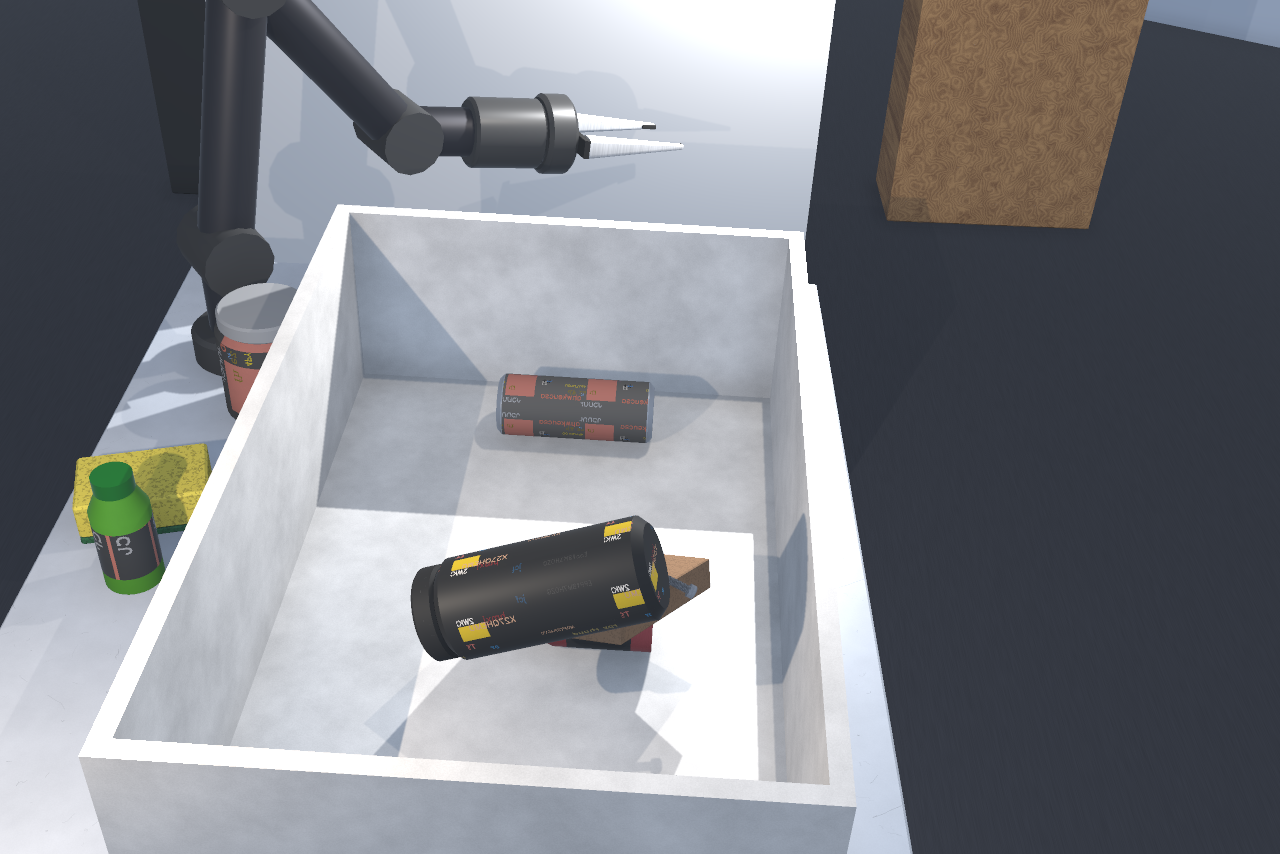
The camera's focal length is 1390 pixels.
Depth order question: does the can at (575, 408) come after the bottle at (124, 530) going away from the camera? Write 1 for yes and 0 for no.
1
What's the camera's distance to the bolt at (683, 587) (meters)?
0.927 m.
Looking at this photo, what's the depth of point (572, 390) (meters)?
1.188 m.
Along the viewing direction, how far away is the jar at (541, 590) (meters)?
0.829 m.
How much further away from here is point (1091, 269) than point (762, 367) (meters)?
1.627 m.
